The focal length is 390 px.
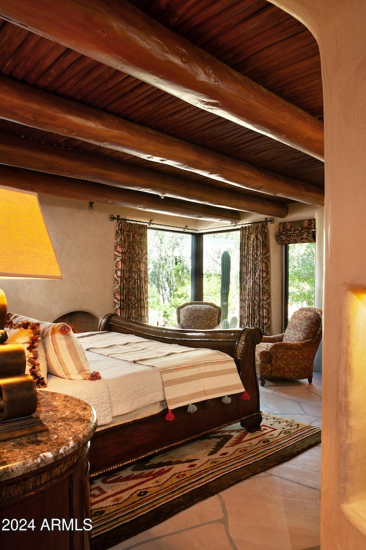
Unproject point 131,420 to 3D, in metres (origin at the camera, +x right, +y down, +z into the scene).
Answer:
(-0.35, 0.99, 2.66)

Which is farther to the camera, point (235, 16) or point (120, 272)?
point (120, 272)

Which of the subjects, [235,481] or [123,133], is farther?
[123,133]

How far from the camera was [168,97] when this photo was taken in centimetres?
291

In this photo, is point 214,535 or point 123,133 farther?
point 123,133

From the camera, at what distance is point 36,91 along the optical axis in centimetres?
276

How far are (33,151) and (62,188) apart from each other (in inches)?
41.7

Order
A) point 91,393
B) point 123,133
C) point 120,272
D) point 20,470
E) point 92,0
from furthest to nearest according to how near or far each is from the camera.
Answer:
point 120,272
point 123,133
point 91,393
point 92,0
point 20,470

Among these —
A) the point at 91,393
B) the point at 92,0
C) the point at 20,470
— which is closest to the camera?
the point at 20,470

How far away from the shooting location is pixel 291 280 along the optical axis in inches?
263

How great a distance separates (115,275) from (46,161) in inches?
106

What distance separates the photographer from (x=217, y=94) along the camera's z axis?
2406 millimetres

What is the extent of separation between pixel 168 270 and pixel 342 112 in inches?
246

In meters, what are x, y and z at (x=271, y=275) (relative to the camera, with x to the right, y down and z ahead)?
(1.51, 0.01, 6.63)

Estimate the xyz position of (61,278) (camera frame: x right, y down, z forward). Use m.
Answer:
(-0.37, 0.01, 1.19)

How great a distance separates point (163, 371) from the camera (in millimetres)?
2877

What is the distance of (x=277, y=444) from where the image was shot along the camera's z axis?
319cm

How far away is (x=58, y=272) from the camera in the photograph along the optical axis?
1.19m

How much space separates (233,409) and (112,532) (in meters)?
1.54

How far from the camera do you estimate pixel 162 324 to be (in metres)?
7.29

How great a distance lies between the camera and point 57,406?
1375 mm

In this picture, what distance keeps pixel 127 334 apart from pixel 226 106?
2684 mm

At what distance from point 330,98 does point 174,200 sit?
491cm
